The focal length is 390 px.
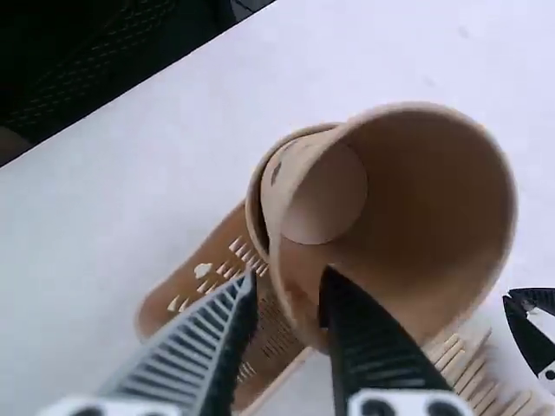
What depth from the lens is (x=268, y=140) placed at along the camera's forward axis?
1.183 ft

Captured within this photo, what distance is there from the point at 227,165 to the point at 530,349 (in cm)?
25.7

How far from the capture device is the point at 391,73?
14.37 inches

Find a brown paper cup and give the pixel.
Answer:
(416, 217)

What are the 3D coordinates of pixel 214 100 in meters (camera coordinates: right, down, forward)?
(-0.051, -0.097, 0.374)

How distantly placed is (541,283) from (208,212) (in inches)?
10.93

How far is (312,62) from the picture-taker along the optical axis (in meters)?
0.37

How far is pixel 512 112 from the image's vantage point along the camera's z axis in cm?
34.7

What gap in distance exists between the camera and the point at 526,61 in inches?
14.01

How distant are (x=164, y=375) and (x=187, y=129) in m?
0.30

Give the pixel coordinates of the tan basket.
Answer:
(195, 287)

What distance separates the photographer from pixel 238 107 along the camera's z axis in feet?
1.22

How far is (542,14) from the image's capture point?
14.34 inches

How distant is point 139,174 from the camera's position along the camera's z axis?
1.194ft

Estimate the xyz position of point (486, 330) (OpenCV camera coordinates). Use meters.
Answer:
(0.167, 0.098, 0.303)

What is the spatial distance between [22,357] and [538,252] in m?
0.44
